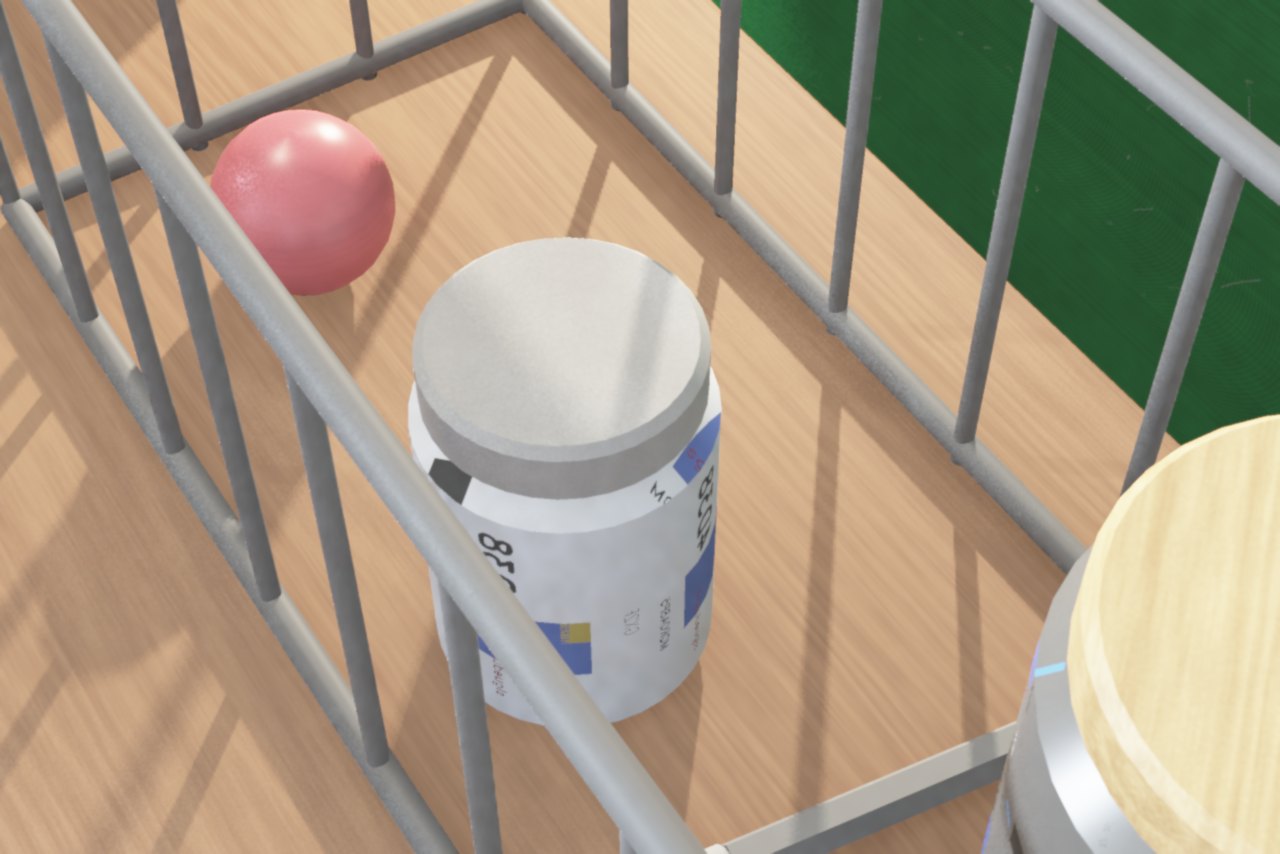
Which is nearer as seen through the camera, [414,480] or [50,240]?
[414,480]

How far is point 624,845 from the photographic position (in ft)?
0.883

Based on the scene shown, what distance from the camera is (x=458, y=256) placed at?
51.7 centimetres

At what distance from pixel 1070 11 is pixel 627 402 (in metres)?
0.106

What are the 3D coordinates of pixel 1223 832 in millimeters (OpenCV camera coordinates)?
(71, 49, 247)

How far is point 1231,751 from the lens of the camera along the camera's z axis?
0.254 metres

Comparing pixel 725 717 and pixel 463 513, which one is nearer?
pixel 463 513

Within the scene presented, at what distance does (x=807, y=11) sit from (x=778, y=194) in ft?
1.779

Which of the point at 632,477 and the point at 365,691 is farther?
the point at 365,691

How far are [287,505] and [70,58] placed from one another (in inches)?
5.52

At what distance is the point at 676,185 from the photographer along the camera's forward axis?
0.533 meters

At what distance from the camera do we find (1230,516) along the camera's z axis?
0.908 feet

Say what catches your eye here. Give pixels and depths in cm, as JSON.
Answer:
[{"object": "jar", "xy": [578, 456], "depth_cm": 35.7}]

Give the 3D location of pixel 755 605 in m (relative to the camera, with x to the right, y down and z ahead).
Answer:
(0.026, 0.040, 0.449)

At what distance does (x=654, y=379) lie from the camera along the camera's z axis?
0.366 metres

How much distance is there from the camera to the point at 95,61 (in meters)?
0.352

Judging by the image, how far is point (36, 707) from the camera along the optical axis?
0.433 m

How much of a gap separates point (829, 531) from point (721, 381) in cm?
5.1
